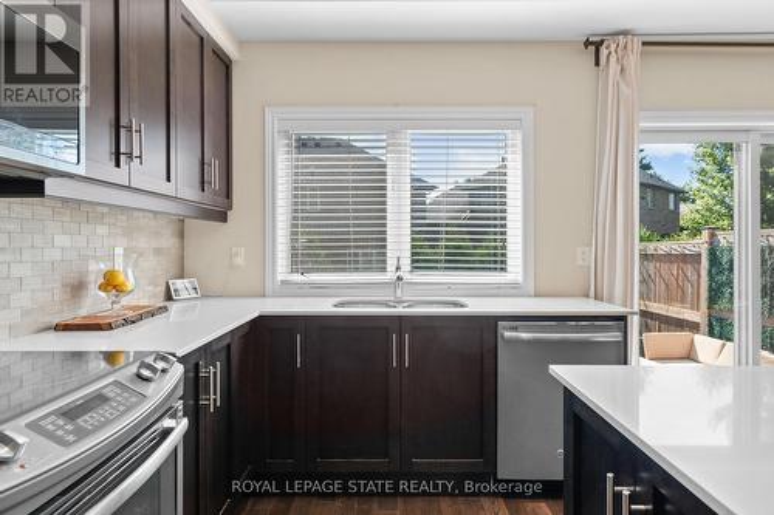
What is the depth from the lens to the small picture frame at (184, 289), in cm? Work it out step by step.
Edges: (167, 290), (199, 287)
True span parallel to the image plane ≈ 18.5 cm
Apparent span = √((199 - 167)² + (290 - 287)²) = 32 px
Focal length ≈ 560 px
Distance from the camera = focal length × true span / apparent span = 560 × 18.5 / 32 = 323.8 cm
